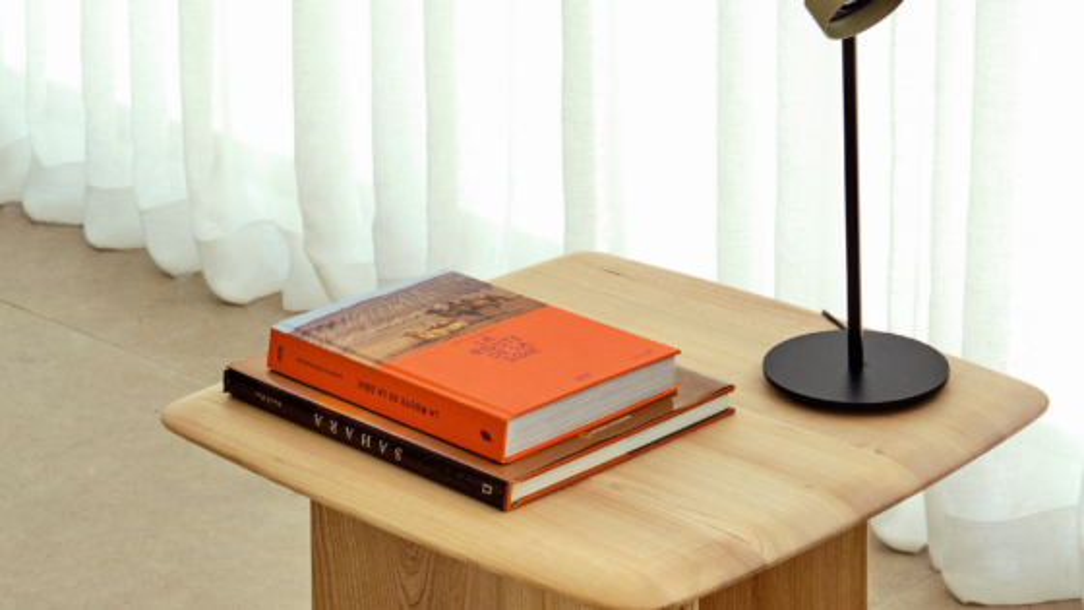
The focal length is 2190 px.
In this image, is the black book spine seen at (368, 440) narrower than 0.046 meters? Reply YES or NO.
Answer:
YES
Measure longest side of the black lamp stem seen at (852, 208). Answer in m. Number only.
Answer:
0.29
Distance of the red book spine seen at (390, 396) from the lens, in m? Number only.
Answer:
1.76
